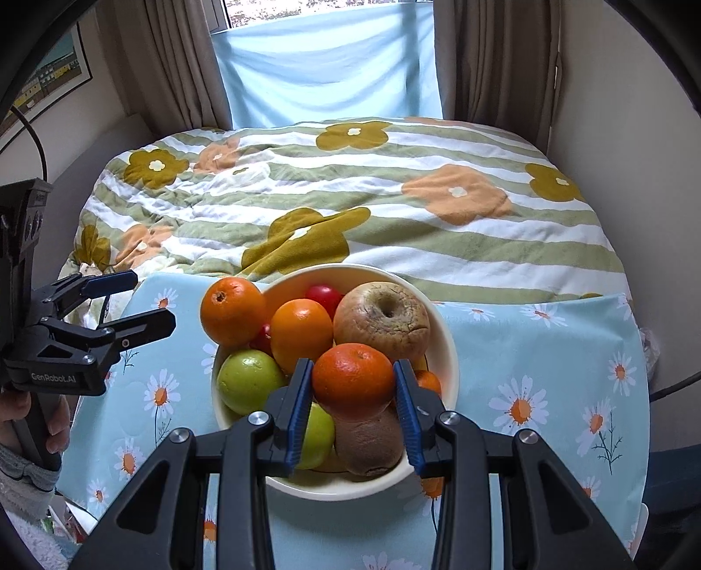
1. From where this photo was taken, how far away is the bowl located at <451, 351>?
[A] 5.8 centimetres
[B] 10.6 centimetres
[C] 19.1 centimetres
[D] 3.2 centimetres
C
2. I want to know how far the kiwi located at <370, 443> is from the camera.
[A] 2.0 centimetres
[B] 3.9 centimetres
[C] 15.6 centimetres
[D] 7.8 centimetres
C
3. Estimate depth: the mandarin located at <353, 378>.
[A] 7.1 centimetres
[B] 10.1 centimetres
B
4. How far is the spot at pixel <222, 137> from me, looking through this camera?
[A] 56.8 centimetres
[B] 100.3 centimetres
[C] 177.3 centimetres
[D] 32.1 centimetres
B
5. Tell me which of the spot at pixel <175, 363> and the spot at pixel <339, 251> is more distant from the lens.
[A] the spot at pixel <339, 251>
[B] the spot at pixel <175, 363>
A
6. dist the mandarin located at <353, 378> to the kiwi located at <370, 443>?
[A] 12.8 centimetres
[B] 8.4 centimetres
[C] 19.4 centimetres
B
7. What's the camera's distance to the spot at pixel <392, 84>?
[A] 807.3 centimetres
[B] 200.1 centimetres
[C] 99.6 centimetres
[D] 401.9 centimetres
C
